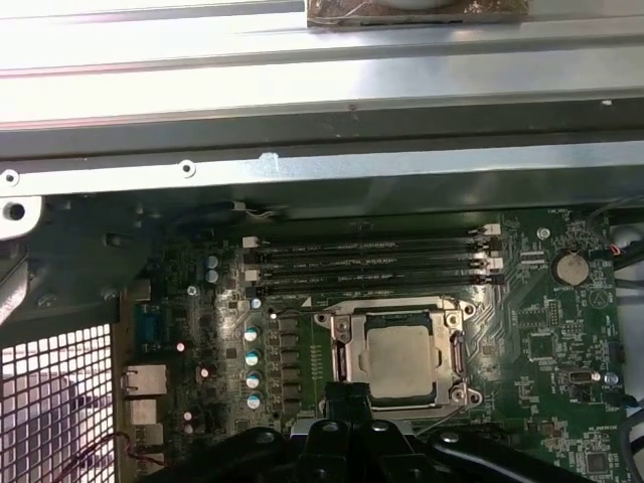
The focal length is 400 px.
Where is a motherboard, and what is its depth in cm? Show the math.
Location: (475, 319)
Edges: (138, 357), (621, 344)
Size in pixels = sqrt((621 - 138)^2 + (357 - 344)^2) = 483 px
Physical size ≈ 29.9 cm
Distance = focal length * physical size / size in pixels = 400 * 29.9 / 483 = 24.8 cm
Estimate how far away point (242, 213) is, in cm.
23.6
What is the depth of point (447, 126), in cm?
10.9
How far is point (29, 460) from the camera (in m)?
0.155
